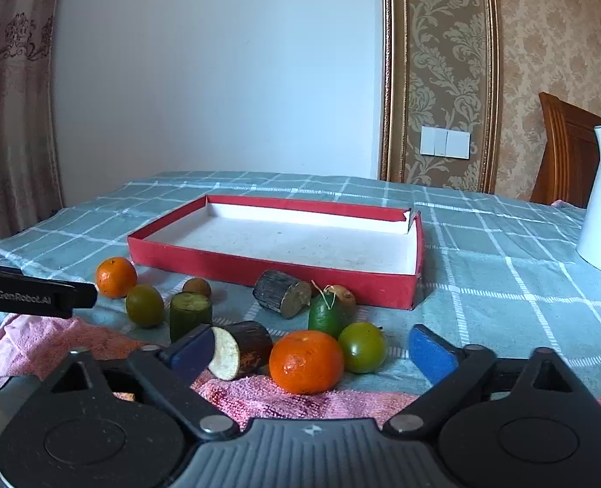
As the crow flies, the surface at <310, 138> to the surface at <268, 160> is 15.2 cm.
As the crow flies, the surface at <425, 120> to the surface at <124, 334> is 95.4 cm.
As the crow flies, the surface at <397, 338> to the surface at <234, 338> is 12.7 cm.
The offset in depth of the surface at <511, 262> relative to the surface at <124, 334> is 12.5 cm.
The range from the camera to the surface at <425, 120> is 88.8 cm.
